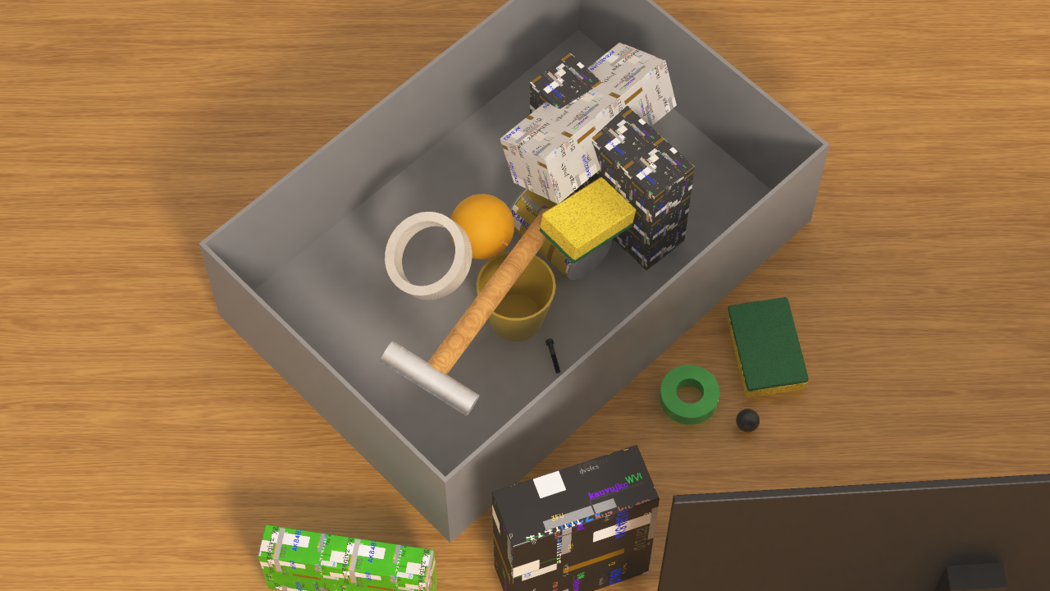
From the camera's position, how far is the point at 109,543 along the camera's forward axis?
2.268m

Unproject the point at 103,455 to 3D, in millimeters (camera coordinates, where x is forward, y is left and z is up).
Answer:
(2319, 480, -183)

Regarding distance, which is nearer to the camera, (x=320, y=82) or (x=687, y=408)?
(x=687, y=408)

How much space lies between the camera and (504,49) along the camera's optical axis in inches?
97.70

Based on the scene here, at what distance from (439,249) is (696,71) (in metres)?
0.375

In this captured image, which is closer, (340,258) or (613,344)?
(613,344)

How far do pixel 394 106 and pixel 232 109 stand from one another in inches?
10.88

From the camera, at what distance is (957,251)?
244.7cm

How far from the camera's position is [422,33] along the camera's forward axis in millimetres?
2599

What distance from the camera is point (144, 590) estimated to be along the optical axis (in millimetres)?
2242

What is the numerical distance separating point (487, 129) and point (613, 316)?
11.92 inches

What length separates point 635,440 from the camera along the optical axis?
2.329 metres

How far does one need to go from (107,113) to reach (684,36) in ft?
2.390

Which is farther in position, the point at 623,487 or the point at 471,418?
the point at 471,418

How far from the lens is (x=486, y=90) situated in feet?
8.264

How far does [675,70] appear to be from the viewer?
2.472m

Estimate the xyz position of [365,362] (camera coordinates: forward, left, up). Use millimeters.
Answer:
(2372, 186, -78)
